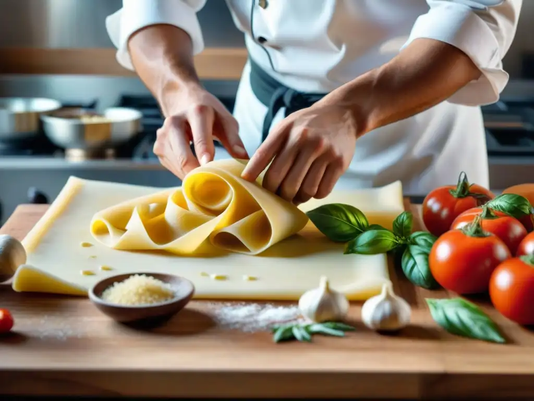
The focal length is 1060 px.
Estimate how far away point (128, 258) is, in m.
1.157
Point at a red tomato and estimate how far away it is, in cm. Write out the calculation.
Location: (466, 259)
Opposite edges: (431, 272), (505, 244)
Size in pixels = √((505 − 431)² + (272 − 244)²) = 79 px
Physical size ≈ 7.8 cm
Distance = focal length × physical size / size in pixels = 1060 × 7.8 / 79 = 104.7 cm
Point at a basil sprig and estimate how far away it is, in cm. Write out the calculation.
Location: (309, 330)
Opposite edges: (272, 334), (353, 327)
Size in pixels = √((353 − 272)² + (334 − 327)²) = 81 px
Physical size ≈ 7.5 cm
Distance = focal length × physical size / size in pixels = 1060 × 7.5 / 81 = 98.1 cm
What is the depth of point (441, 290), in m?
1.099
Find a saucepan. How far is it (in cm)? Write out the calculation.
Location: (91, 128)
Opposite edges: (43, 130), (141, 125)
Size in pixels = √((141 − 43)² + (130 − 125)²) = 98 px
Physical size ≈ 16.6 cm
Distance = focal length × physical size / size in pixels = 1060 × 16.6 / 98 = 179.6 cm
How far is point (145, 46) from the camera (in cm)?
147.8
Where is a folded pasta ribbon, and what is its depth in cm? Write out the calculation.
Location: (201, 215)
Opposite edges: (92, 225), (298, 209)
Size in pixels = √((298 − 92)² + (225 − 209)²) = 207 px
Physical size ≈ 23.6 cm
Distance = focal length × physical size / size in pixels = 1060 × 23.6 / 207 = 120.9 cm
